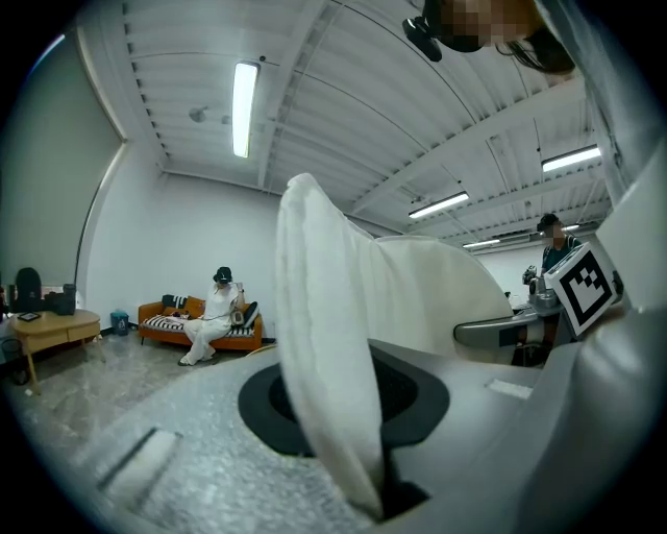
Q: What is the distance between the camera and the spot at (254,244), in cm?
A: 248.5 cm
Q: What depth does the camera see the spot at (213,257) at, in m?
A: 2.142 m
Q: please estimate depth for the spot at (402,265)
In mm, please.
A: 161 mm
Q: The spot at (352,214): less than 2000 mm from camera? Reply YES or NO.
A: NO
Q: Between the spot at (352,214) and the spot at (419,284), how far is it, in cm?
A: 331.9 cm
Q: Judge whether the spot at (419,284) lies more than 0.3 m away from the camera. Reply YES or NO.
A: NO
